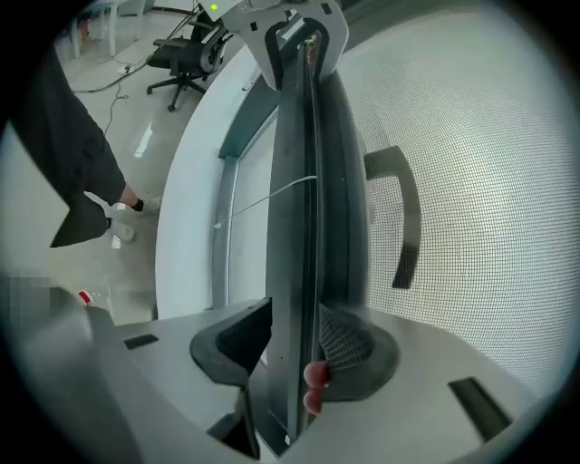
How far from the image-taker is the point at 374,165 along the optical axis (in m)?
0.123

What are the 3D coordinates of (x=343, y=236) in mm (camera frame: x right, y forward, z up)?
(39, 101, -3)

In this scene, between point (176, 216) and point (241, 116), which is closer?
point (241, 116)

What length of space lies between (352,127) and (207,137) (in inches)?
37.26

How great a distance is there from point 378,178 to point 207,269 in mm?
796

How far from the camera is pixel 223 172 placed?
0.707 meters

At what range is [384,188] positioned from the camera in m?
0.123

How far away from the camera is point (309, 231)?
0.356 ft

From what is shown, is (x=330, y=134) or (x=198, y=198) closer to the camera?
(x=330, y=134)

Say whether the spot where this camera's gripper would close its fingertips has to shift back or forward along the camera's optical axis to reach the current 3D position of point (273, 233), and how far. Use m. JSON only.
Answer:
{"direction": "forward", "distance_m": 0.043}

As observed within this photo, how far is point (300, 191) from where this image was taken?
4.62 inches

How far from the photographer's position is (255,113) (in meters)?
0.426

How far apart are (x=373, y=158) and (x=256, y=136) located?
24.09 inches

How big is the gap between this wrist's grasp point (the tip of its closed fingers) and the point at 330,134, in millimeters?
153

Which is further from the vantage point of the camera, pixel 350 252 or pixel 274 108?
pixel 274 108

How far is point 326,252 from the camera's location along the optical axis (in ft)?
0.338

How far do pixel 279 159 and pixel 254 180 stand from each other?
0.432 meters

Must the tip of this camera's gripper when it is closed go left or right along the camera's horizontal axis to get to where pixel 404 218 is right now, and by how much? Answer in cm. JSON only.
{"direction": "right", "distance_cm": 11.4}

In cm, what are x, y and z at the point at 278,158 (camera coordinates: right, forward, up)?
(-1.8, 15.6, 9.3)

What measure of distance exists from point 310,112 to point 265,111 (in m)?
0.469

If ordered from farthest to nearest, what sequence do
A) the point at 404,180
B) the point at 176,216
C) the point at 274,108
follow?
the point at 176,216
the point at 274,108
the point at 404,180

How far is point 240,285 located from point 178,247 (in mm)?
376

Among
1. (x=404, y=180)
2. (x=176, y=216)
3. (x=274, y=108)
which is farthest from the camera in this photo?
(x=176, y=216)

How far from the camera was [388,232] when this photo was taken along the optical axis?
114mm

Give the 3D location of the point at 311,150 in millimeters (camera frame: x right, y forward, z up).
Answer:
(17, 115, 77)

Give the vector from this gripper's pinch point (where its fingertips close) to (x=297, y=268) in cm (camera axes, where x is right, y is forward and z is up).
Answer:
(1.1, 0.6, 2.3)

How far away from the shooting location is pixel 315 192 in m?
0.111
